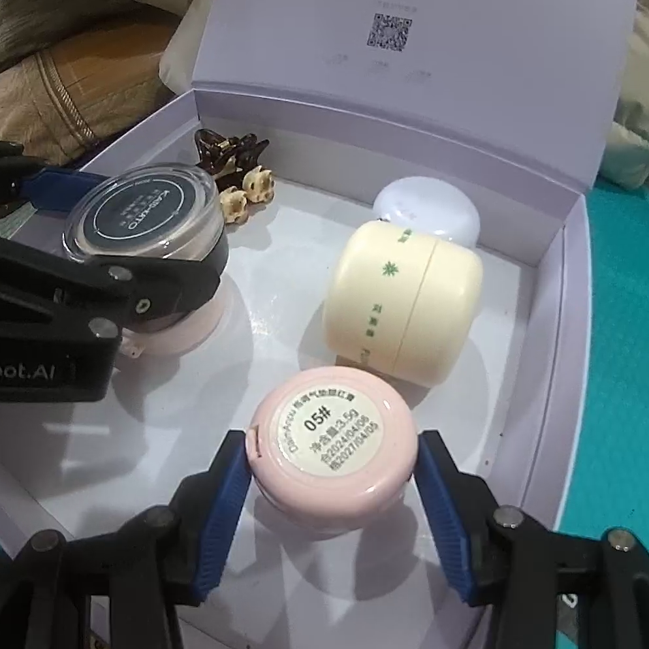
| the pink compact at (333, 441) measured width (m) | 0.047 |
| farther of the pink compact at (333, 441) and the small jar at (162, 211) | small jar |
